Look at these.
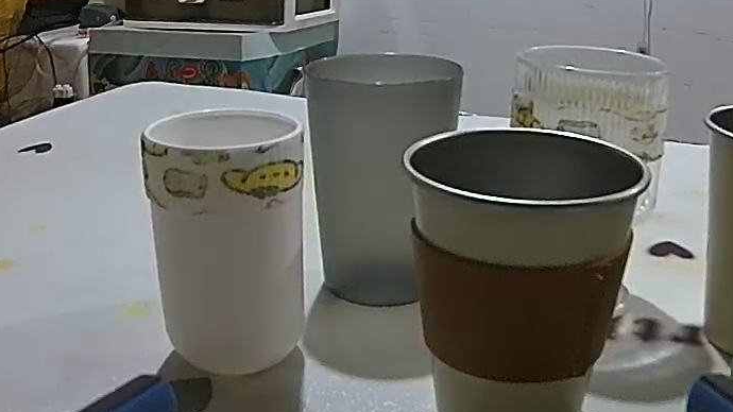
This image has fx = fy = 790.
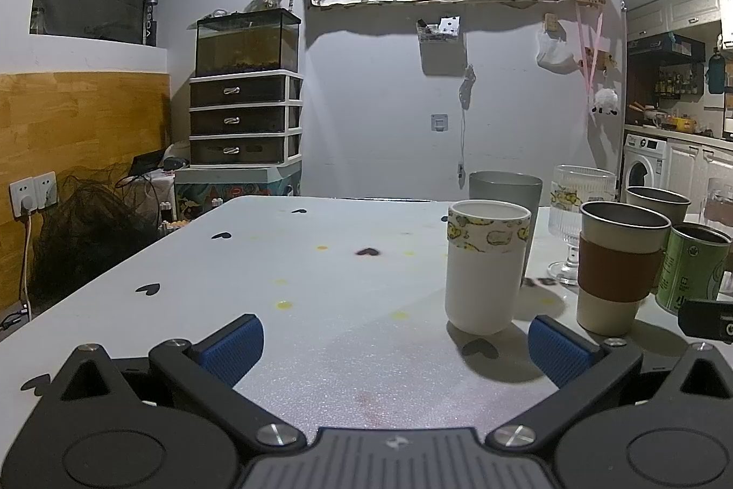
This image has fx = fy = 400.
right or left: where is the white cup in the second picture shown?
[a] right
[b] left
a
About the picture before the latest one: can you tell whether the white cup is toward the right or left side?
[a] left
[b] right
a
